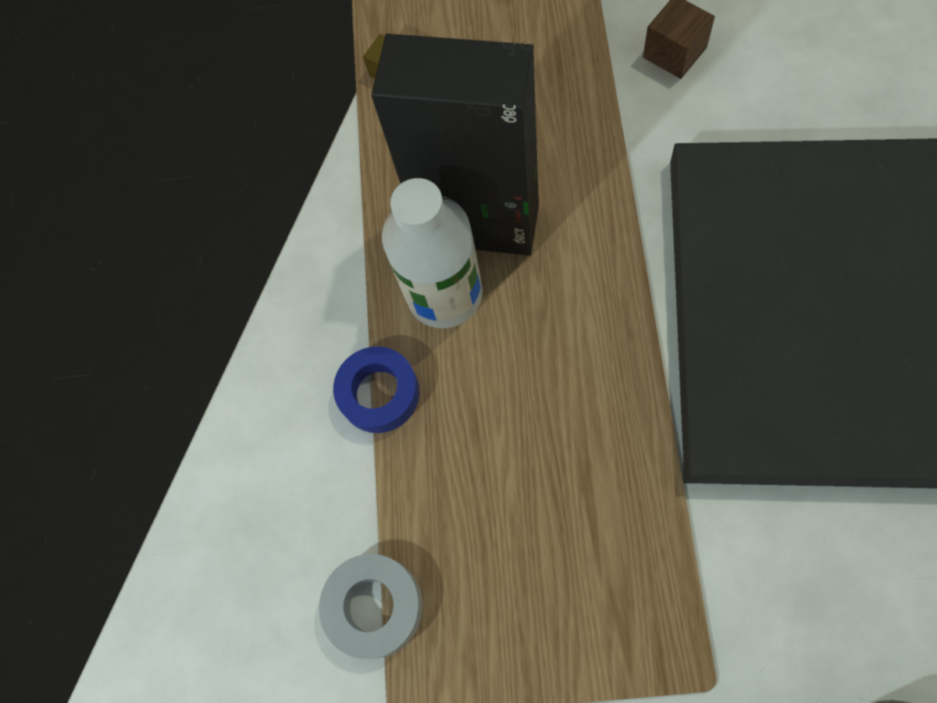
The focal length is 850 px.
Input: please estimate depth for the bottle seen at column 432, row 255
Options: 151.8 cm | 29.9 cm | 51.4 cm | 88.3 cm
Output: 51.4 cm
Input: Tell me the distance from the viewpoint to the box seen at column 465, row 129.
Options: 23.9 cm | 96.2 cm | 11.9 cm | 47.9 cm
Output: 47.9 cm
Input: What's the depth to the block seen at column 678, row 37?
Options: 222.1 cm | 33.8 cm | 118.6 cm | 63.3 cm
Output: 63.3 cm
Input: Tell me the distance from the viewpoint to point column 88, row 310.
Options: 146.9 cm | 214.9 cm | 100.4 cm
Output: 146.9 cm
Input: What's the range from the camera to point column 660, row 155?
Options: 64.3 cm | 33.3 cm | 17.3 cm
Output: 64.3 cm
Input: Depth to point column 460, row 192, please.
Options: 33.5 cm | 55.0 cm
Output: 55.0 cm
